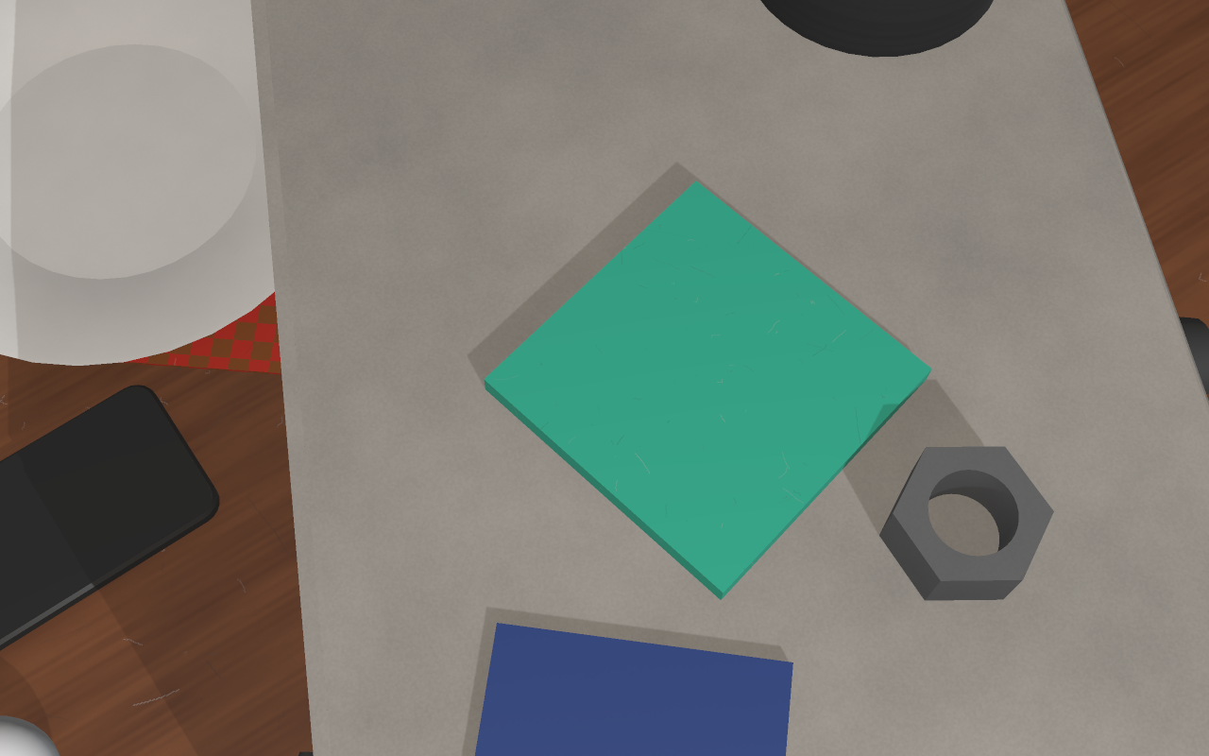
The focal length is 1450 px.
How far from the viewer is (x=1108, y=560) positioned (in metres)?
0.345

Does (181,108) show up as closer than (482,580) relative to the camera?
No

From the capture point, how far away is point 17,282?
2.151 ft

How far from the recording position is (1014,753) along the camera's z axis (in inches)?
12.87

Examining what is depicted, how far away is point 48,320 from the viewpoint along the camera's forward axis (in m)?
0.644

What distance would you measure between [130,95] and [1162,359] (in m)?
0.516

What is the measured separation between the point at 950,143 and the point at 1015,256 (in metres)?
0.037

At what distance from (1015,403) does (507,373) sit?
12.6 cm

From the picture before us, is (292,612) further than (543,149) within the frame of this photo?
Yes

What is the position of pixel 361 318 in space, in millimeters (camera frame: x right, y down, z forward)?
(-62, -15, 368)

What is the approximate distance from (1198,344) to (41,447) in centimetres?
46.3

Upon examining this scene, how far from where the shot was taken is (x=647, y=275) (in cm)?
36.7

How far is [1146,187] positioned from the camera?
2.279 feet

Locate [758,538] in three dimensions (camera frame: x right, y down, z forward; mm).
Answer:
(36, 37, 340)

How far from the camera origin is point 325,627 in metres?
0.336

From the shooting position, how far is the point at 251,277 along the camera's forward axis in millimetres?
653

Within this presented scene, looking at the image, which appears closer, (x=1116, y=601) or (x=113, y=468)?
(x=1116, y=601)
